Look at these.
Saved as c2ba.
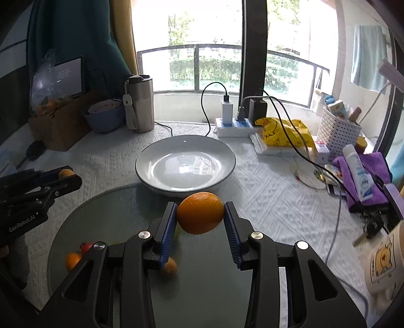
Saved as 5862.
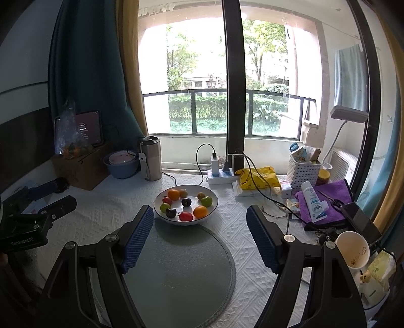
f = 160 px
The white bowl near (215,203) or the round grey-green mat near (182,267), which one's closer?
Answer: the round grey-green mat
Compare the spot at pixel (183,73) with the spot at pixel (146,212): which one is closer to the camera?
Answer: the spot at pixel (146,212)
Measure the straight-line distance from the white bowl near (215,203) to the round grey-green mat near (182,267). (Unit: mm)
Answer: about 200 mm
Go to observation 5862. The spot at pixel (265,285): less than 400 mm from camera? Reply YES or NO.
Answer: YES
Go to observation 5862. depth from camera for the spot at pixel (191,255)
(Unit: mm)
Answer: about 288 mm
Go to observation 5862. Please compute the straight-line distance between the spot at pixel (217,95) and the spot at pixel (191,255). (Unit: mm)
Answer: about 1916 mm
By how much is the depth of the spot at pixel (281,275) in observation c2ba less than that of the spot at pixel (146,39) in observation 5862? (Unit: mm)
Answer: 1335 mm
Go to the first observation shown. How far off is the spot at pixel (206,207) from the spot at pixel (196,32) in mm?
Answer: about 1935 mm
